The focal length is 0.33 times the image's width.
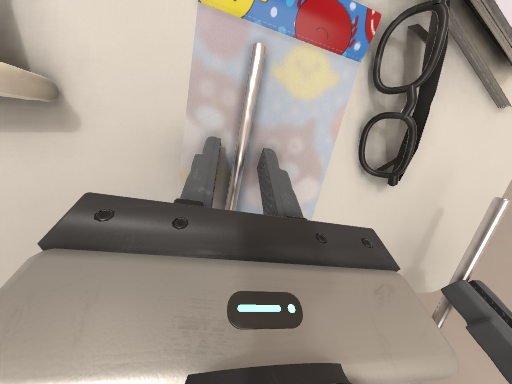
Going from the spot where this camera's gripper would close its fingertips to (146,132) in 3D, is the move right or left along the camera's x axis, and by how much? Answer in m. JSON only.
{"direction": "left", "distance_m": 0.070}

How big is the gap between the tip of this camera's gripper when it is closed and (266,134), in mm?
29

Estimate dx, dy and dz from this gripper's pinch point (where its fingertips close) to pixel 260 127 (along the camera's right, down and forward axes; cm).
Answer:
(1.7, -2.3, 0.4)

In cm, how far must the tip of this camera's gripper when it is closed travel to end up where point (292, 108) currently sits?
5.8

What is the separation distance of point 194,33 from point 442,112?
0.768 feet

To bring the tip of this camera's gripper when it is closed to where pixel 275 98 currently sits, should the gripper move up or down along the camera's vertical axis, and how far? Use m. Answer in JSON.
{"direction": "up", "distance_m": 0.045}

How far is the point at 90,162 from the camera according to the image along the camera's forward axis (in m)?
0.14

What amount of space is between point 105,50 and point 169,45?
0.134ft

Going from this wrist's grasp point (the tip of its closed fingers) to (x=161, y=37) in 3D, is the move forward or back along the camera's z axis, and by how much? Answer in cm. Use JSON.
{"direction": "back", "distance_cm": 2.4}

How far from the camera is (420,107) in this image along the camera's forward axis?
15.1 centimetres

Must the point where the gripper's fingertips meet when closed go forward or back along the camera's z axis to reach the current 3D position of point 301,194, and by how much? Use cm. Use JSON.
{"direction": "forward", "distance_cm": 2.8}

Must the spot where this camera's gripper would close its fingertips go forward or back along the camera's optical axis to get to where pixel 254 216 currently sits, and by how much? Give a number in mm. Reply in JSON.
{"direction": "back", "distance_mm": 80}

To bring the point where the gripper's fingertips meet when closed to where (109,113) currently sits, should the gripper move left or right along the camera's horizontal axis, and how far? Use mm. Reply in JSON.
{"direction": "left", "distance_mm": 92}

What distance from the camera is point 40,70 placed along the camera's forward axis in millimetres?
119

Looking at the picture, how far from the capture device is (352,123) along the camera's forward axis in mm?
167

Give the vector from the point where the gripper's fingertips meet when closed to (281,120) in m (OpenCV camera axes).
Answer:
(0.034, -0.029, 0.005)

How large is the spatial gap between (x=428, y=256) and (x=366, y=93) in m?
0.22

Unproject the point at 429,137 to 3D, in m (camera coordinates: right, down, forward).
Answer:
(0.175, -0.055, 0.186)

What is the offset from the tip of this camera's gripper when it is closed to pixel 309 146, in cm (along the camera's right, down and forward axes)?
(6.1, -1.0, 1.6)

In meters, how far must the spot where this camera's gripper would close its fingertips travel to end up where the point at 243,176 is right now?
0.02
